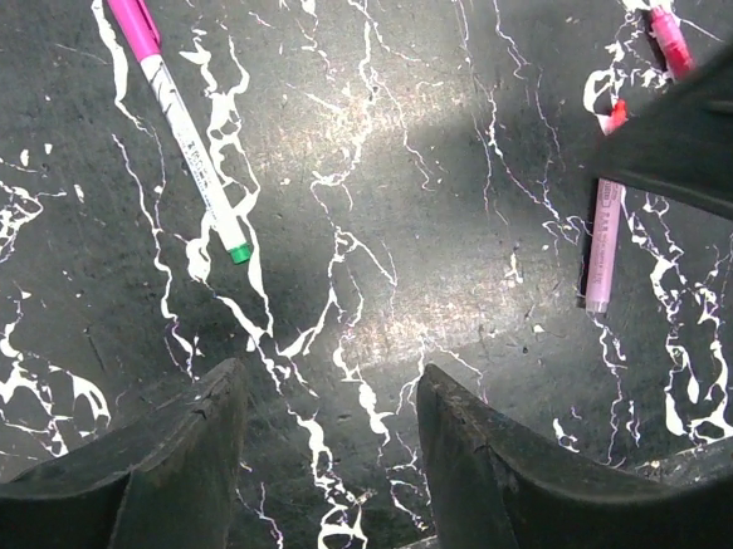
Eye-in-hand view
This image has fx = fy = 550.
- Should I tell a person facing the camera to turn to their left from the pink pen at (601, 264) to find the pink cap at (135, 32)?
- No
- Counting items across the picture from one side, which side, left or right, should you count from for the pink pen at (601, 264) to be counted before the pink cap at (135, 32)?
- Right
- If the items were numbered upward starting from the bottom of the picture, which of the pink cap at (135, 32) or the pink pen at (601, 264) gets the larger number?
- The pink cap
